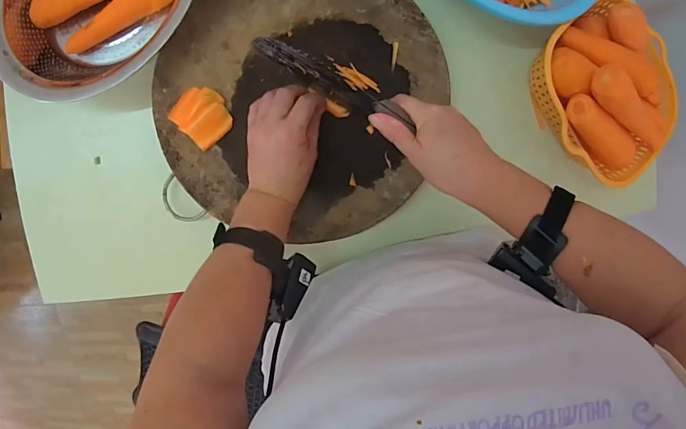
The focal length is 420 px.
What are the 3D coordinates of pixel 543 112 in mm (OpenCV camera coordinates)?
(267, -132, 505)

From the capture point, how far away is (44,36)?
0.419 m

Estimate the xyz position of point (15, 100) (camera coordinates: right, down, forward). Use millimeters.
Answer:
(-451, -158, 441)

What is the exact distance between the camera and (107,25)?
1.388 ft

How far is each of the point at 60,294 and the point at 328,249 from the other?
391mm

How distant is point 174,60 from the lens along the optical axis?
43.1cm

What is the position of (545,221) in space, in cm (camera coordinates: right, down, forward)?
(16.8, 0.7, 32.2)

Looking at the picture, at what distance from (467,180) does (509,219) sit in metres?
0.051

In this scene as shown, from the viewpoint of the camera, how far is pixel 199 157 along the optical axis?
1.500 ft

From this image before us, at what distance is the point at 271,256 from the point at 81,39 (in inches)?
14.55

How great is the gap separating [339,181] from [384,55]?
15.5 cm

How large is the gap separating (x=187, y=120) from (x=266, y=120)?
0.097 m

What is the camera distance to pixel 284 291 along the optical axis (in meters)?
0.405

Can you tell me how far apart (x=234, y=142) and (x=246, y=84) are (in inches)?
2.63

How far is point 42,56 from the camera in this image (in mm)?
405

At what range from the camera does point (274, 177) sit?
42.6 cm

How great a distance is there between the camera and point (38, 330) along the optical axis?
113.8cm

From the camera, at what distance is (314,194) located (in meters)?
0.492
